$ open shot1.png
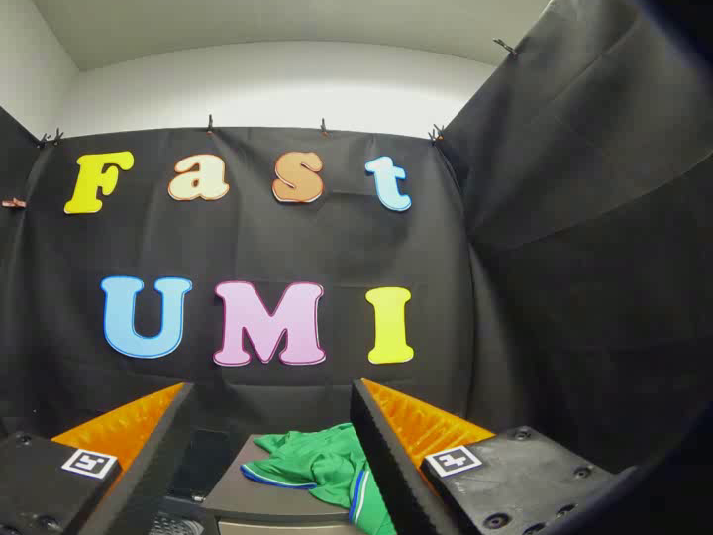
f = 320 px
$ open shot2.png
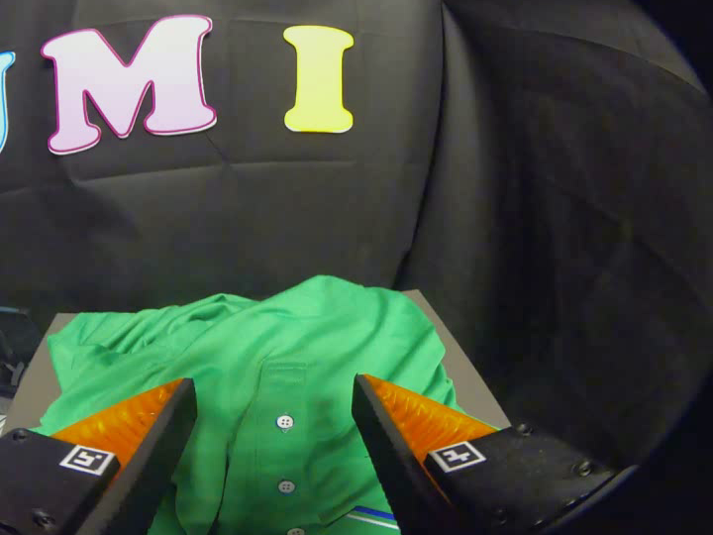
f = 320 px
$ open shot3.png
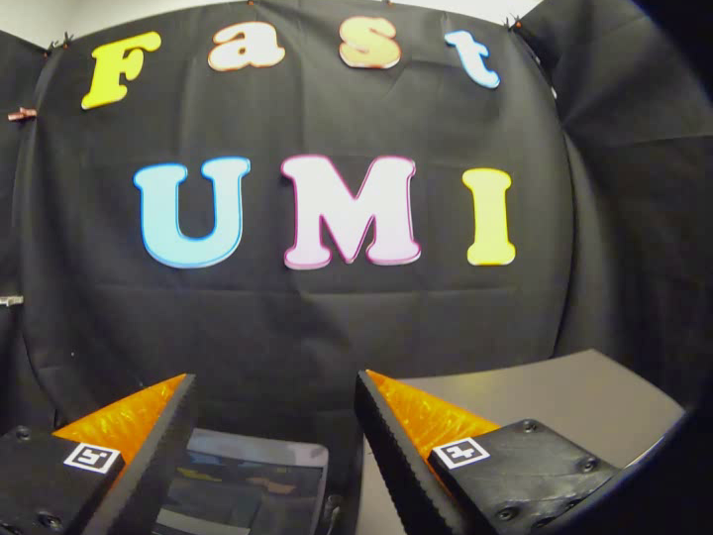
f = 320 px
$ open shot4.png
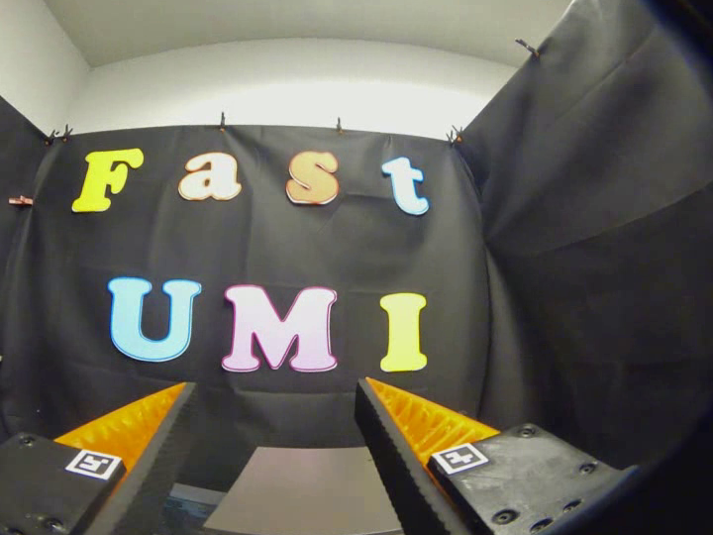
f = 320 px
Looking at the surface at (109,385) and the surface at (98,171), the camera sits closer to the surface at (109,385).
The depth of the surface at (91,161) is 926 mm.
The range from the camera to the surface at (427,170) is 1294 mm.
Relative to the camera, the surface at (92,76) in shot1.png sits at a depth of 1540 mm.
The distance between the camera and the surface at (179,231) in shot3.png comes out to 720 mm.
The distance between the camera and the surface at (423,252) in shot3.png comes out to 845 mm.
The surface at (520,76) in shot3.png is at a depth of 836 mm.
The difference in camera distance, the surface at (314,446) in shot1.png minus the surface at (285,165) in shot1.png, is -805 mm.
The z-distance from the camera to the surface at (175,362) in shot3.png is 736 mm.
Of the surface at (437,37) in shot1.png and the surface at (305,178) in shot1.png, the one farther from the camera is the surface at (437,37) in shot1.png.
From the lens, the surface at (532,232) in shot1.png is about 895 mm away.
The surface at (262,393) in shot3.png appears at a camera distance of 787 mm.
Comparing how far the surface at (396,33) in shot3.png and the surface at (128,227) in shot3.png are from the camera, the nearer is the surface at (128,227) in shot3.png.
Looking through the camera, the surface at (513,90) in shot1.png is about 856 mm away.
